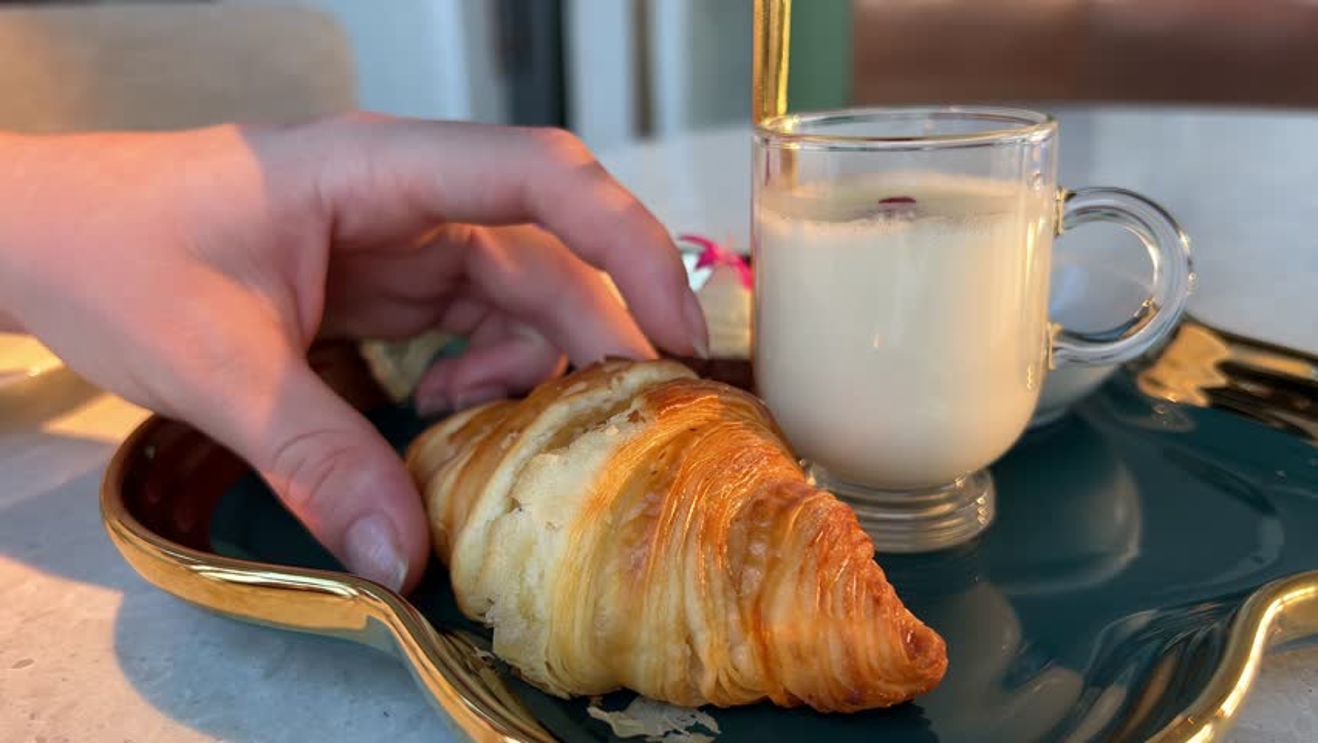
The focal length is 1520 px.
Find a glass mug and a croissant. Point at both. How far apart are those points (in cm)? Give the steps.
Glass mug: pixel (925, 302), depth: about 28.4 cm
Croissant: pixel (662, 547), depth: about 25.1 cm
Difference across the image: about 6.5 cm
Depth difference = 28.4 - 25.1 = 3.3 cm
Total distance = sqrt(difference across the image^2 + depth difference^2) = sqrt(6.5^2 + 3.3^2) = 7.3 cm
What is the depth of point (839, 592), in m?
0.245
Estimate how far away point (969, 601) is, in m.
0.275
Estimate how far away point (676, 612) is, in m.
0.248
